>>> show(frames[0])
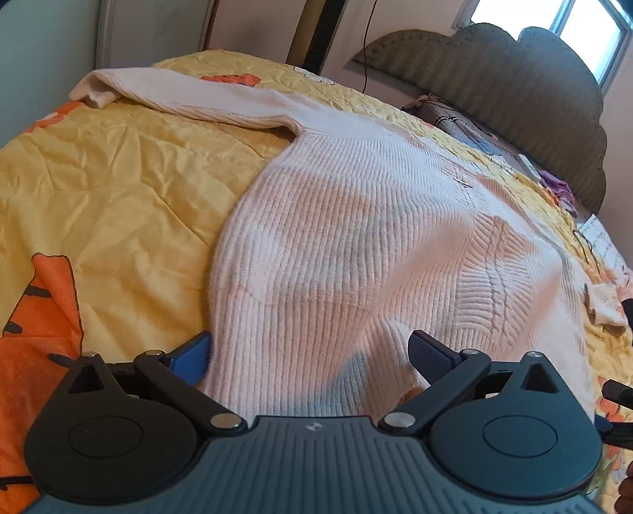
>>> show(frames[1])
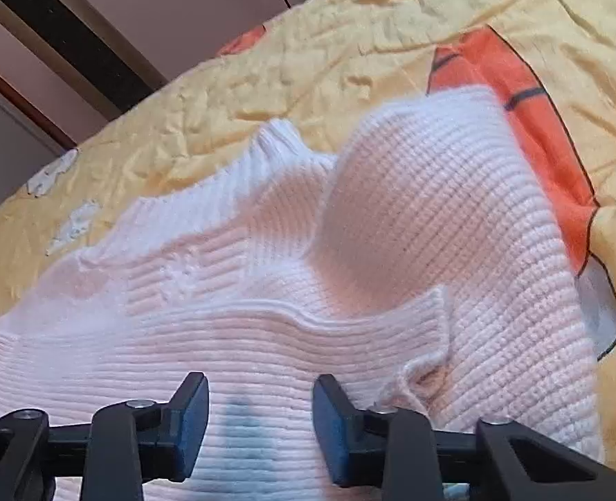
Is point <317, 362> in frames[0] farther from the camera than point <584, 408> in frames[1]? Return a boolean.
true
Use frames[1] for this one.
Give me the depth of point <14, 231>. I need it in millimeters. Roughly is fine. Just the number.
510
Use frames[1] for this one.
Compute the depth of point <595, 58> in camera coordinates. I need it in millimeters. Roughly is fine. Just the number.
191
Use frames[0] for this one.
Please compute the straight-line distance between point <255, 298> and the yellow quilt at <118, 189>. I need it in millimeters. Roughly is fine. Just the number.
139
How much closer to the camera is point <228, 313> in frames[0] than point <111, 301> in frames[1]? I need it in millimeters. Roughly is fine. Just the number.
134
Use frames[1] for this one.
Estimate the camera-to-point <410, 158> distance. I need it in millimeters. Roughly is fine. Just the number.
154
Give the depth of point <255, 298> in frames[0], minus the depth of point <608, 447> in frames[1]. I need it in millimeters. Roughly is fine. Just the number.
46
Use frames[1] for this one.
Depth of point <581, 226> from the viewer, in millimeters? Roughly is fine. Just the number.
150
